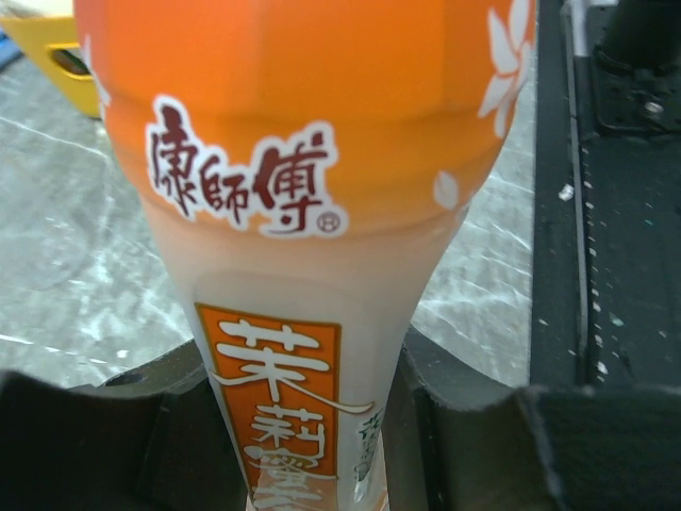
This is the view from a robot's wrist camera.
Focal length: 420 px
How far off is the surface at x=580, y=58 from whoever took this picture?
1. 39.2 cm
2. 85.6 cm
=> 1
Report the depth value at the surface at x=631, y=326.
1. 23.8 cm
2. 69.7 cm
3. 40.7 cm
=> 1
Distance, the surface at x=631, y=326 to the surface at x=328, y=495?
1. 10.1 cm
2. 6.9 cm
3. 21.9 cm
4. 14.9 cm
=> 3
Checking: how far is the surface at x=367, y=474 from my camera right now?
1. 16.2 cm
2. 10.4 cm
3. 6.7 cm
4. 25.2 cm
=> 2
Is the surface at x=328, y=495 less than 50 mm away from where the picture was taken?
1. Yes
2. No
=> 2
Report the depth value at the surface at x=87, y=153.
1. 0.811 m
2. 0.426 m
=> 2
